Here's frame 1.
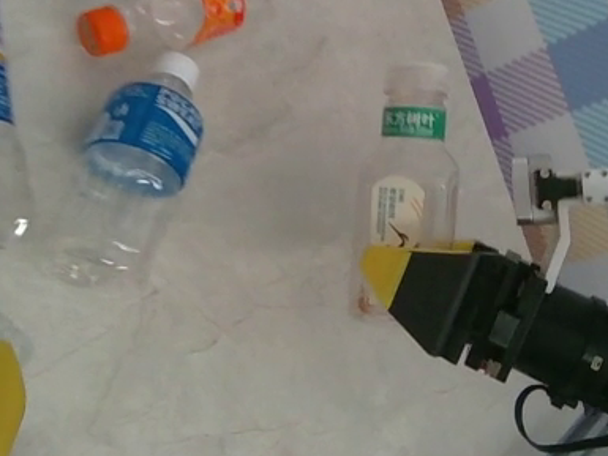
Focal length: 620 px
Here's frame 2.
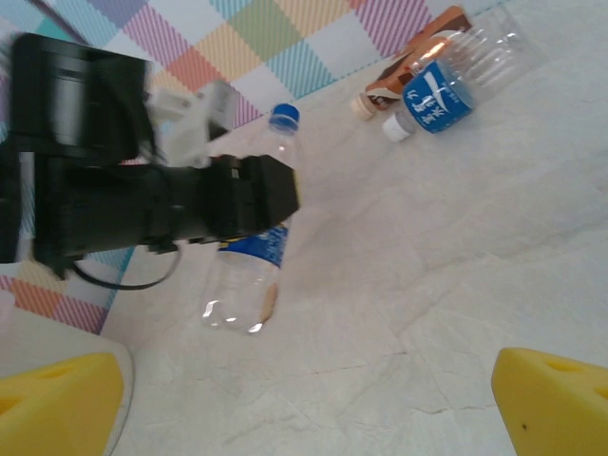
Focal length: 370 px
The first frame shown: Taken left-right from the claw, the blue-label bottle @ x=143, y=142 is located 4.1 inches to the left.
